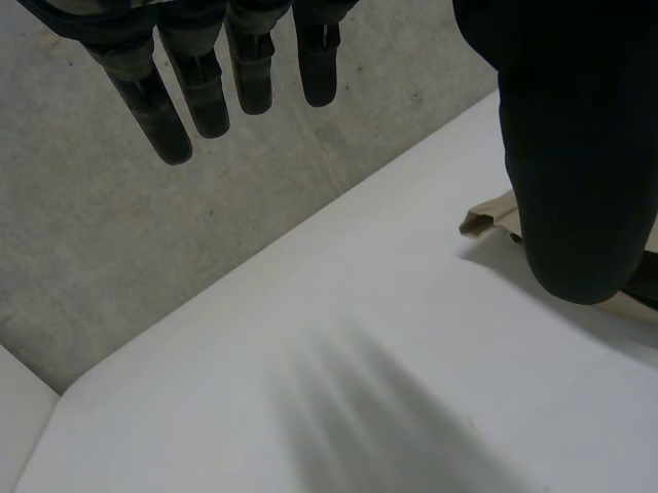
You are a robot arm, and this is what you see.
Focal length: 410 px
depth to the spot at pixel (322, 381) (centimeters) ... 32.0
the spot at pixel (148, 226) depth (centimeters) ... 63.1
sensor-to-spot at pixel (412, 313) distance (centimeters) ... 33.3
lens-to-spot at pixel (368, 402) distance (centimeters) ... 27.5
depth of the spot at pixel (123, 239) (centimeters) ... 62.3
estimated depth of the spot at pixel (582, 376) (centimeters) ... 21.3
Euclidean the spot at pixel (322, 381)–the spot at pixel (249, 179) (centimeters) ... 43.2
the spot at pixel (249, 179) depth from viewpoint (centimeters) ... 66.8
